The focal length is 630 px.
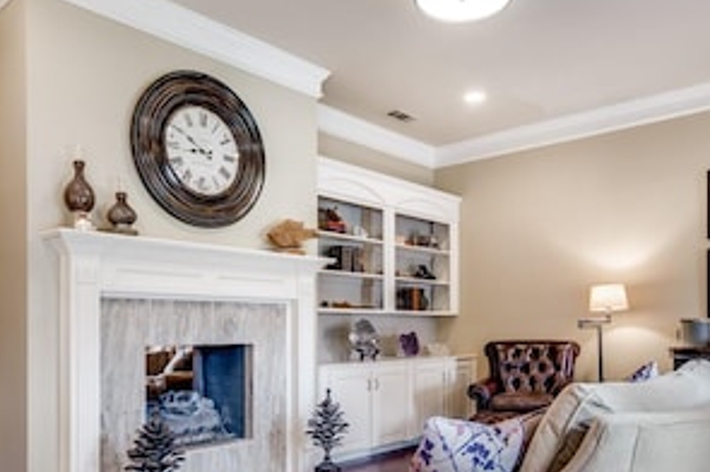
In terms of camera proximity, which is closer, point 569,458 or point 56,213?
point 569,458

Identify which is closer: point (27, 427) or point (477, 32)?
point (27, 427)

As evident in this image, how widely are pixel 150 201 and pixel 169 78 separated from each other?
0.74m

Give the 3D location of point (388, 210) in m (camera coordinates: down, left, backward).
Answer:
(-0.18, -0.30, -5.69)

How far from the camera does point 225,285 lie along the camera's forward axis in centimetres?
394

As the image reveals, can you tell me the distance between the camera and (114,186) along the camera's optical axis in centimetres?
360

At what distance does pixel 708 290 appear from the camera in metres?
4.78

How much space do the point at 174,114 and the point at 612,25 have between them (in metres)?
2.67

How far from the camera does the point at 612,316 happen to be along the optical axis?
5229 mm

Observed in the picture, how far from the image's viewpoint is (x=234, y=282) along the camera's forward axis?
158 inches

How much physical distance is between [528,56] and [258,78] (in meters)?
1.81

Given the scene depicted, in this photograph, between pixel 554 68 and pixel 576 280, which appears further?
pixel 576 280

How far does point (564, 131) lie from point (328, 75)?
87.7 inches

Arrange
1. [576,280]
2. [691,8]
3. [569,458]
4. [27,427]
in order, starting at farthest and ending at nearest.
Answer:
[576,280] → [691,8] → [27,427] → [569,458]

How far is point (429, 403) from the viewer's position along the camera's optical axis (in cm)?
546

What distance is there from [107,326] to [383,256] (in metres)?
2.71

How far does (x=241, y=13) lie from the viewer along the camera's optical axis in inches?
157

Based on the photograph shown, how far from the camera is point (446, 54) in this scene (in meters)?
4.44

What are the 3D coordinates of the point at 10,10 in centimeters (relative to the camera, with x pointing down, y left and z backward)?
(-113, 179, -355)

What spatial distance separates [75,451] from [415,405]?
9.58ft

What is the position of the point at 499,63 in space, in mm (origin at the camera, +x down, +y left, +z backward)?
(-1141, -1000, -4571)

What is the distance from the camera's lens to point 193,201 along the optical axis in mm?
3924

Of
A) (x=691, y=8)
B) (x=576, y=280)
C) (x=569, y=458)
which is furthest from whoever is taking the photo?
(x=576, y=280)
